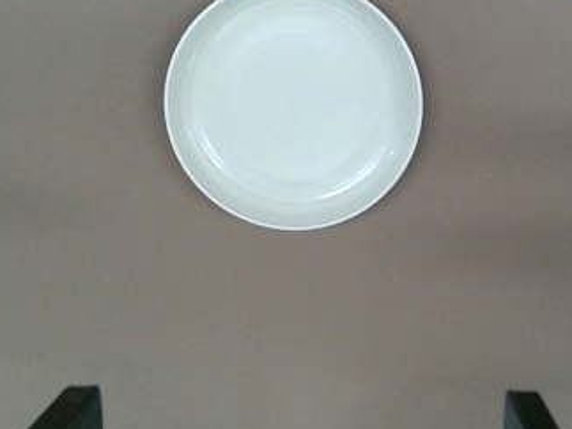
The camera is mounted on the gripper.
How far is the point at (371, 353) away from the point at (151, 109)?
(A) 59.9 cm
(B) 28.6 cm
B
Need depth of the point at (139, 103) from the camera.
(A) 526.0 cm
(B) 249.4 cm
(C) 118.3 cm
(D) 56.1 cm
D
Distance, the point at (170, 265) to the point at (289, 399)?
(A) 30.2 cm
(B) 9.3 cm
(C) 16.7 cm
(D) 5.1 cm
C
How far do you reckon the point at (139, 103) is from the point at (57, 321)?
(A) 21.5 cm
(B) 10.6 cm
A
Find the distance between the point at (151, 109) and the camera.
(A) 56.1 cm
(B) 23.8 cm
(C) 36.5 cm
A
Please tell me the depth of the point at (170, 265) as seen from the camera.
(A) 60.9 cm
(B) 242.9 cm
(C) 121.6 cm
A
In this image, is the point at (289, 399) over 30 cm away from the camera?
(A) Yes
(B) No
A
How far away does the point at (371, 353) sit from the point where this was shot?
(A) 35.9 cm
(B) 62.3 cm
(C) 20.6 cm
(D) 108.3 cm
B
